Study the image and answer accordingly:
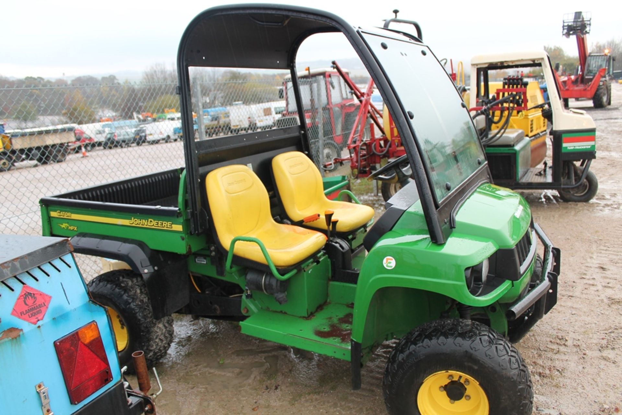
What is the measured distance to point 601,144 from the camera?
11.5 m

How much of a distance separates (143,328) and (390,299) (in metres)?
1.66

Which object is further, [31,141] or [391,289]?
[31,141]

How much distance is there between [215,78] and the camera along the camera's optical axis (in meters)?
5.89

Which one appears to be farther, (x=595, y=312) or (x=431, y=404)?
(x=595, y=312)

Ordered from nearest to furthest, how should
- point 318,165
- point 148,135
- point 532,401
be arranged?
point 532,401
point 148,135
point 318,165

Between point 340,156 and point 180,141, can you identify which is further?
point 340,156

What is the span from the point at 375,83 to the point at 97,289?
7.35ft

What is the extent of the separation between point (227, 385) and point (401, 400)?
1273 millimetres

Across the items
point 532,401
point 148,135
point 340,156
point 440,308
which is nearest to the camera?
point 532,401

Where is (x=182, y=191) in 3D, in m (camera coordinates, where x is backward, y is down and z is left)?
(-3.06, -0.10, 0.81)

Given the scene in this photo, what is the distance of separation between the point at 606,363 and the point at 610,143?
10124mm

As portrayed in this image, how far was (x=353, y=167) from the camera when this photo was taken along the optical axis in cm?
732

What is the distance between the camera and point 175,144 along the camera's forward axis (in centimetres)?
690

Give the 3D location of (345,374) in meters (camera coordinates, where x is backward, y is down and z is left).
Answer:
(-3.18, 1.10, -0.23)

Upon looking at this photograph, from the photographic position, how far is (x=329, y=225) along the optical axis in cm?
330

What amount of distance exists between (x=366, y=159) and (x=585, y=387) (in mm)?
4894

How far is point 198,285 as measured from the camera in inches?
142

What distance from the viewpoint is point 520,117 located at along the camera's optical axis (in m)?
7.83

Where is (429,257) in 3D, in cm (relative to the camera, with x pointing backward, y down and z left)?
(-224, 23, -55)

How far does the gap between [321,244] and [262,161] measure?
95cm

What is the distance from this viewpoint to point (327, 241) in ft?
10.9

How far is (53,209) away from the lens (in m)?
3.54
